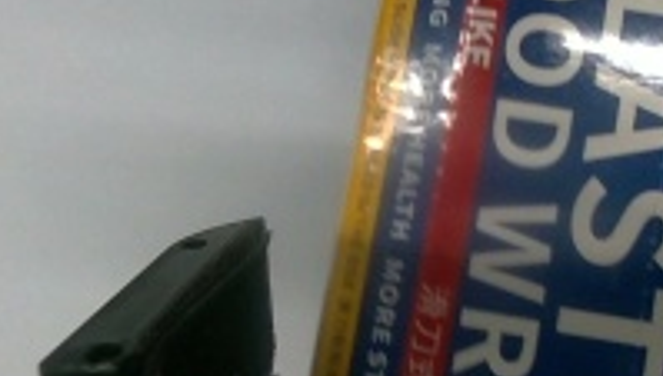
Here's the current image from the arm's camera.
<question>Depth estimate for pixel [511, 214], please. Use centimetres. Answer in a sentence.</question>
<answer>Its depth is about 9 cm.</answer>
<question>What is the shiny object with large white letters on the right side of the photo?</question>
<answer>It looks like a box of plastic food wrap.</answer>
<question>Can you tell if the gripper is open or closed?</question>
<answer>No, only one dark finger is visible.</answer>
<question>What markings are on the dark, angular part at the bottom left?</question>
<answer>Two small dark holes or recesses.</answer>
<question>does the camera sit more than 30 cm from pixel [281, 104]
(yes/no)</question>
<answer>no</answer>
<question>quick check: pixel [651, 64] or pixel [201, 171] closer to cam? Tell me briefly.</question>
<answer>Going with pixel [651, 64].</answer>
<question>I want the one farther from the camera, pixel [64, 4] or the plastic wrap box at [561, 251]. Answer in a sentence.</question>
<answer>Pixel [64, 4] is further away.</answer>
